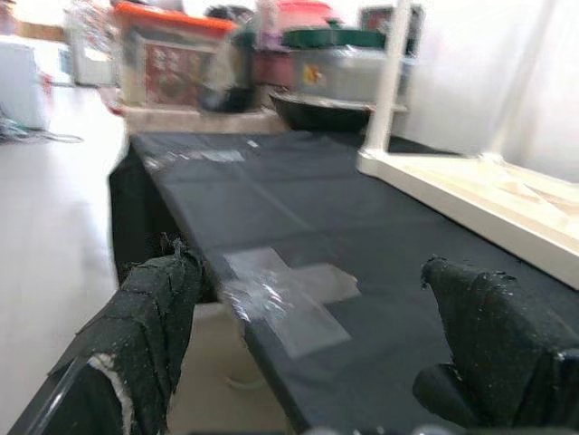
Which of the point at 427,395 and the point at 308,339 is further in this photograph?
the point at 308,339

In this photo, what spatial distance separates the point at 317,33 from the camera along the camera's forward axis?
3.229 feet

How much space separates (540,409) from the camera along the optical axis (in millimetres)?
63

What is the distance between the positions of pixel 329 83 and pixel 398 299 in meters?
0.804

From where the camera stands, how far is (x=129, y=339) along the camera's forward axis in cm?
6.4

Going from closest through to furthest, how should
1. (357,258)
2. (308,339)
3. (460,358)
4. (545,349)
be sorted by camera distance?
(545,349)
(460,358)
(308,339)
(357,258)

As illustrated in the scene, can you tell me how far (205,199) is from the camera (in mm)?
490

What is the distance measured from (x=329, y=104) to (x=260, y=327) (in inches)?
31.76

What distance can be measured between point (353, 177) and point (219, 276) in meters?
0.404

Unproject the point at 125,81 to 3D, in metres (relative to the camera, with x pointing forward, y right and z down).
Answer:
(1.075, -0.495, -0.406)

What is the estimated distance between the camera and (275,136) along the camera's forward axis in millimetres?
901

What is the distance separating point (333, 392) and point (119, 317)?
189 mm

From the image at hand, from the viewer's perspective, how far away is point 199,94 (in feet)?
3.747

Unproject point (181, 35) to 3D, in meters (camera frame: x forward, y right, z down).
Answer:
(1.074, -0.330, -0.538)

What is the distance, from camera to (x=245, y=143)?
0.806 meters

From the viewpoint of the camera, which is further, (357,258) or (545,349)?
(357,258)

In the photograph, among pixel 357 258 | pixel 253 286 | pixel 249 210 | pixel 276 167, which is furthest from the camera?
pixel 276 167

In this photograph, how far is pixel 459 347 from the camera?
0.286 feet

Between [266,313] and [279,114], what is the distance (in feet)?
2.958

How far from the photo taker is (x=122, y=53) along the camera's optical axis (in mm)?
1045

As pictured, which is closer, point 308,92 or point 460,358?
point 460,358

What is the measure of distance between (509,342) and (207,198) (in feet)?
1.492

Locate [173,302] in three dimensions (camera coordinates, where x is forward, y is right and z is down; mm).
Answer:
(83, -27, 19)
